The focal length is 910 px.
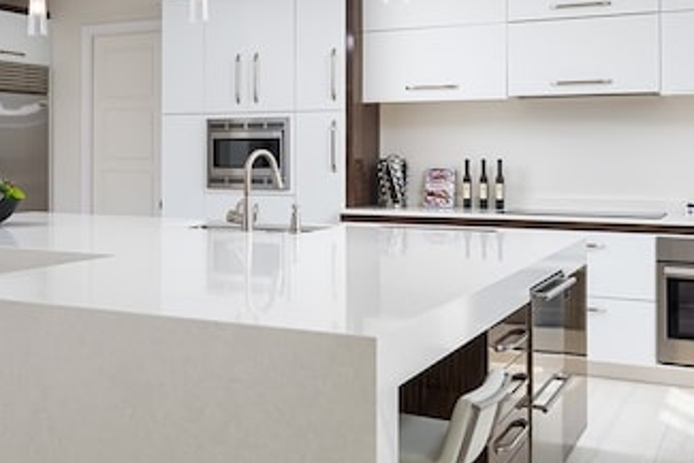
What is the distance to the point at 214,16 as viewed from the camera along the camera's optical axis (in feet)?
18.9

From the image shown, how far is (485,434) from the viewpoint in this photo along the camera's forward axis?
1.87 meters

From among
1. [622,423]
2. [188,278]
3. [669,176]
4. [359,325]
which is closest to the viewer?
[359,325]

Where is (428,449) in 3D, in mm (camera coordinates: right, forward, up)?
(160, 1899, -441)

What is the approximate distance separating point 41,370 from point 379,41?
4.05 meters

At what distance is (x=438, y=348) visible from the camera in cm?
186

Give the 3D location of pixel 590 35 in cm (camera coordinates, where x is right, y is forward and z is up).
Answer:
(131, 511, 108)

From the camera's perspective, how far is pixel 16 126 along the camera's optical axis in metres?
6.48

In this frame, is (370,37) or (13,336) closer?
(13,336)

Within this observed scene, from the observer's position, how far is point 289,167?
5.62 meters

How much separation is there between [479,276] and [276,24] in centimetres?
368

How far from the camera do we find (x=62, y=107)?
268 inches

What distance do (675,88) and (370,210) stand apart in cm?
175

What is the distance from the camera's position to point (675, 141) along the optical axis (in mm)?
5327

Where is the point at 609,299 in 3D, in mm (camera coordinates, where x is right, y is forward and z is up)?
(1342, 4926, -348)

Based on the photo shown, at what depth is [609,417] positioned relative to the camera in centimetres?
425

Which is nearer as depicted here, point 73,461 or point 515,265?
point 73,461

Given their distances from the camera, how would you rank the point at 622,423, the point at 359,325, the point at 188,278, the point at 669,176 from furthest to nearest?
the point at 669,176, the point at 622,423, the point at 188,278, the point at 359,325

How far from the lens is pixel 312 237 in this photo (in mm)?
3205

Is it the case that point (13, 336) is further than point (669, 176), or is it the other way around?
point (669, 176)

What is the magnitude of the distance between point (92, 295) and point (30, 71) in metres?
5.20

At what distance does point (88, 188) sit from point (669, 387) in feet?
13.9

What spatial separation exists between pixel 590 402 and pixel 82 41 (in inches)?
176
